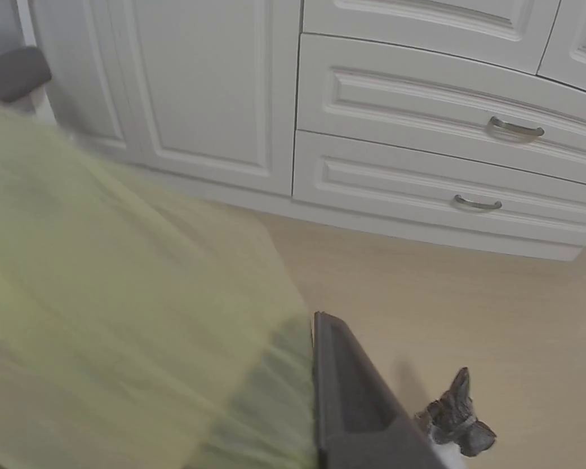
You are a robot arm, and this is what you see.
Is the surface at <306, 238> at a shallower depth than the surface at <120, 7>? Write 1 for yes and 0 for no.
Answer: 0
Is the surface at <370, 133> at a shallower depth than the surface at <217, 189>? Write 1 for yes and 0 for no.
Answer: 1
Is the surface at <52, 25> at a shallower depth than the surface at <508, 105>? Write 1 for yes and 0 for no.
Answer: 0
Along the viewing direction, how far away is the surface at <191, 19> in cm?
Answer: approximately 40 cm
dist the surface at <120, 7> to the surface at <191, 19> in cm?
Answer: approximately 17 cm
